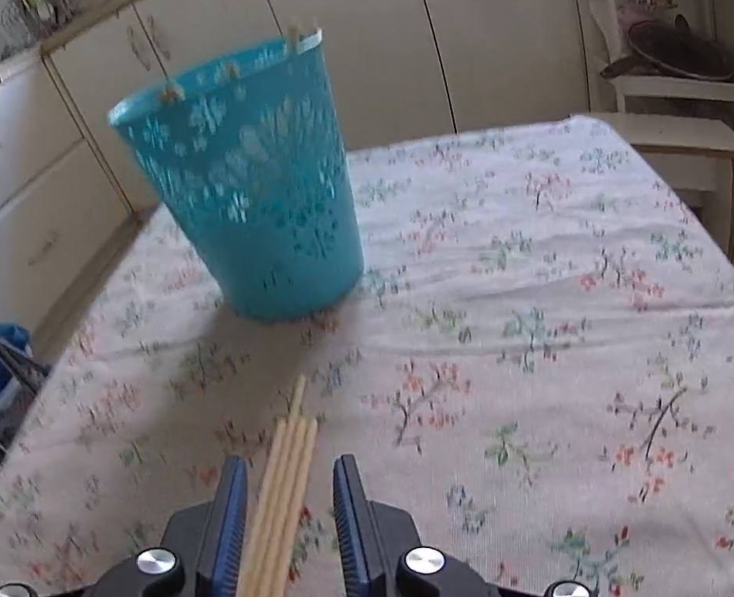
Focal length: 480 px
Based on this photo, what's the distance between pixel column 479, row 96 and pixel column 132, row 438 in centimeters? Format: JSON
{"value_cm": 116.4}
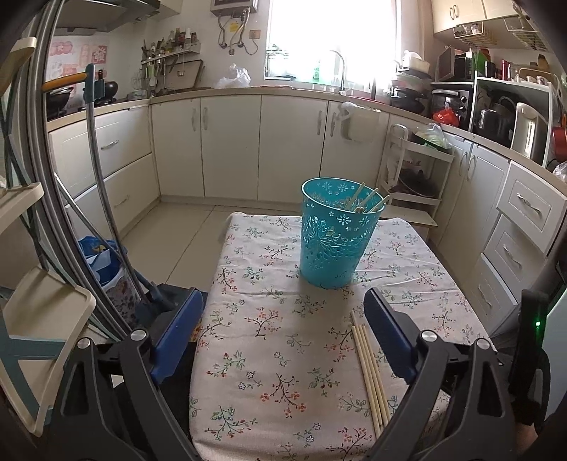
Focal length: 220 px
Based on this photo, what's the distance between pixel column 216, row 51 and pixel column 151, row 175 in centimeters? Format: JSON
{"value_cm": 114.0}
